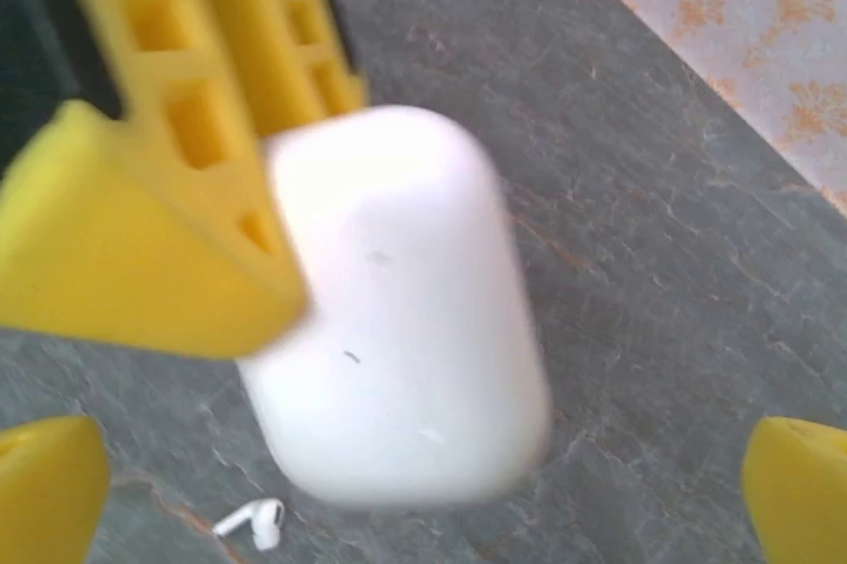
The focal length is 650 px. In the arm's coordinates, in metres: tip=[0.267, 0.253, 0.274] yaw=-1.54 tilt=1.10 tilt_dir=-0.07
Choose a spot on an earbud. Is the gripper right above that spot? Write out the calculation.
Earbud: at (265, 515)
Going straight down, the gripper lands at: (426, 448)
Error right in the picture ≈ -0.026 m
Error up in the picture ≈ 0.035 m, after correcting for the viewing angle (in raw pixels, the point is below the landing spot)
Picture right, in the arm's axes = (cos(yaw), sin(yaw)) = (cos(-1.54), sin(-1.54)) = (0.031, -1.000)
Picture up, in the arm's axes = (-sin(yaw), cos(yaw)) = (1.000, 0.031)
Move = error right × picture right + error up × picture up = -0.026 × (0.031, -1.000) + 0.035 × (1.000, 0.031) = (0.034, 0.027) m
Target = tip + move = (0.267, 0.253) + (0.034, 0.027) = (0.301, 0.280) m
Length of the move = √(0.034² + 0.027²) = 0.043 m
Lined up (within 0.02 m)? 0.043 ≥ 0.02, so no
